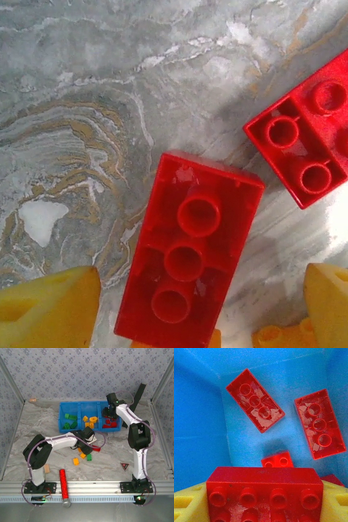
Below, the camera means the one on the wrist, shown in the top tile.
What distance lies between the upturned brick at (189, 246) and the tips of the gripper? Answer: 1.4 cm.
